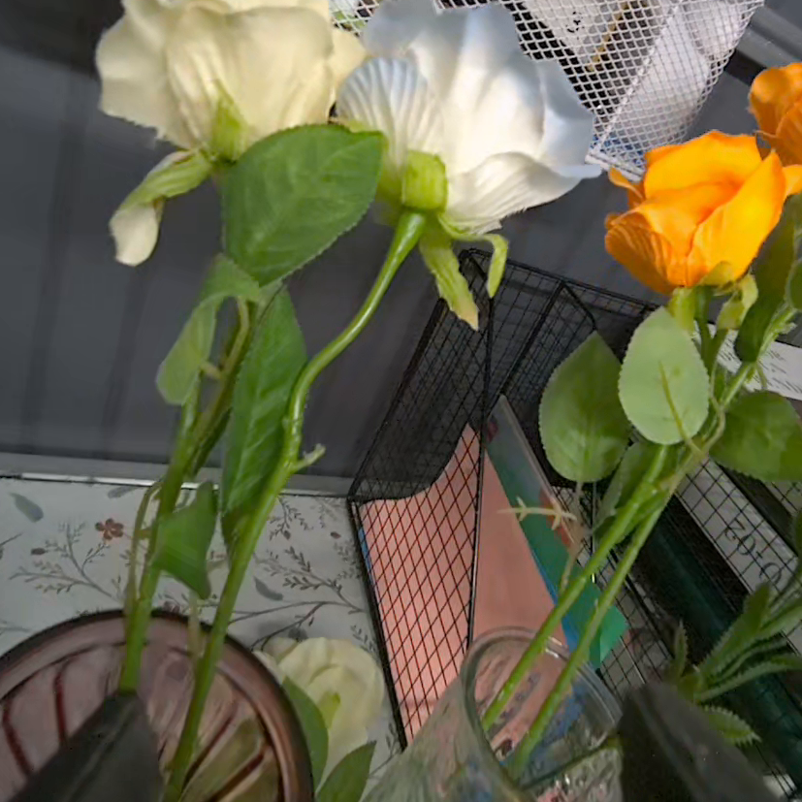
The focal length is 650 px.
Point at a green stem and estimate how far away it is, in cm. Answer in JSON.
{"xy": [412, 222], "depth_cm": 19.9}
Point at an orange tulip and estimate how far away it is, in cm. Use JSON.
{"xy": [703, 214], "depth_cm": 24.8}
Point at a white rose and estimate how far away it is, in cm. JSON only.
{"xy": [224, 65], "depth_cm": 17.7}
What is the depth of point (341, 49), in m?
0.190
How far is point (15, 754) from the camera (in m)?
0.176
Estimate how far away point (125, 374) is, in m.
0.511
